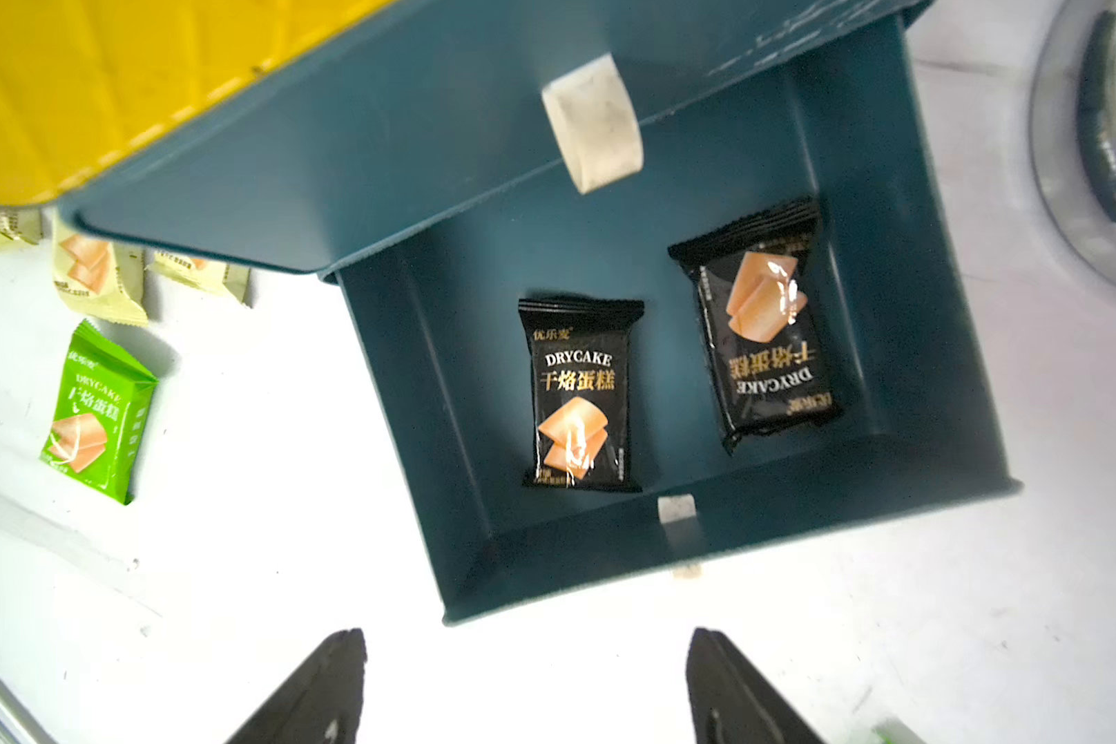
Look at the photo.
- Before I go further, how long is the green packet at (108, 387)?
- That's around 7.3 cm.
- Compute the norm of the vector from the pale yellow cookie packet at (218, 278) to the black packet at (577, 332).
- Roughly 17.7 cm.
